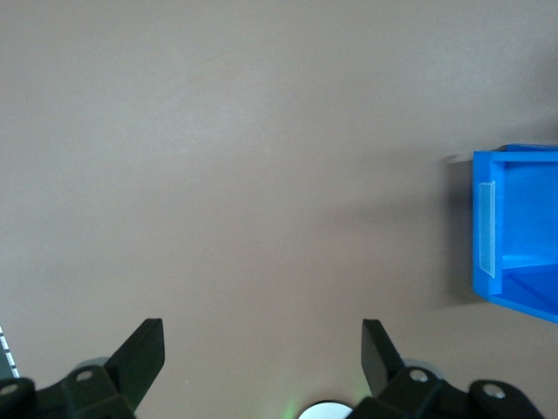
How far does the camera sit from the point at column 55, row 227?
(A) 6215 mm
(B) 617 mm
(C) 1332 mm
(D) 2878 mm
B
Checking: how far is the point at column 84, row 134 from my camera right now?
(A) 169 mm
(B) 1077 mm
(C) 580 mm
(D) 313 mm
C
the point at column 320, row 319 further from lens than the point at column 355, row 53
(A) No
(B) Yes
B
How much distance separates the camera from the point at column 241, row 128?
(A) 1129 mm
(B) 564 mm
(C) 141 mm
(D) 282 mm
B
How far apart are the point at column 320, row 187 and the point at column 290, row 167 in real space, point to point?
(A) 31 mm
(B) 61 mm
B
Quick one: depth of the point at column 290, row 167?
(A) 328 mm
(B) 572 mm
B
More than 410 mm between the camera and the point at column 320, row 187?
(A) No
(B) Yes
B
